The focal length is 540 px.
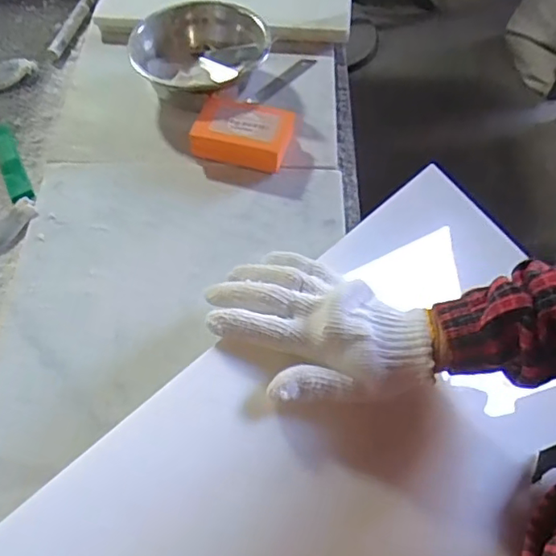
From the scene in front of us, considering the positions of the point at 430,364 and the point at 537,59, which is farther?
the point at 537,59

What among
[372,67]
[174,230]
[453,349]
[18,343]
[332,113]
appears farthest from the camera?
[372,67]

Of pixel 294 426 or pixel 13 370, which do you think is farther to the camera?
pixel 13 370

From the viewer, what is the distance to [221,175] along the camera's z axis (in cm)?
56.2

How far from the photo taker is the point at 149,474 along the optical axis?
0.323m

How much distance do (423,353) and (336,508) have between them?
0.126m

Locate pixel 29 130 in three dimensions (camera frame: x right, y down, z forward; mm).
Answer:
(-281, -165, 603)

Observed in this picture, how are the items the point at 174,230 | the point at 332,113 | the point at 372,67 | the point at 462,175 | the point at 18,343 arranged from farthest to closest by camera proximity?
1. the point at 372,67
2. the point at 462,175
3. the point at 332,113
4. the point at 174,230
5. the point at 18,343

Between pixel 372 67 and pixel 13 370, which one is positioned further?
pixel 372 67

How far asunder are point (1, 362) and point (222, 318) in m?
0.204

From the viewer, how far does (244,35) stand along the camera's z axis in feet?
2.112

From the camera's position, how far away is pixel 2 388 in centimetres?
41.8

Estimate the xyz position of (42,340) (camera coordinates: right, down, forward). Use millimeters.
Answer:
(-201, 53, 442)

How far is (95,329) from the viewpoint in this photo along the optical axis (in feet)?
1.483

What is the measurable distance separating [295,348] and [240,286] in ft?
0.213

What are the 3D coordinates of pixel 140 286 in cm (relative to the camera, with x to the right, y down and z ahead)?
(-12.6, 0.8, 48.5)

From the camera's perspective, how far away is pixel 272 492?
35.4 cm

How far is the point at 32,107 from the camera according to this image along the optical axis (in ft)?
2.058

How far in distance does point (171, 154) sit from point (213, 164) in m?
0.050

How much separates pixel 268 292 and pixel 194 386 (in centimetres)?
9.5

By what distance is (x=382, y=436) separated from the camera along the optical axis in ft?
1.320

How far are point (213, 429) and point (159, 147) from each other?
34.7cm

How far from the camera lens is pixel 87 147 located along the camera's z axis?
0.586m
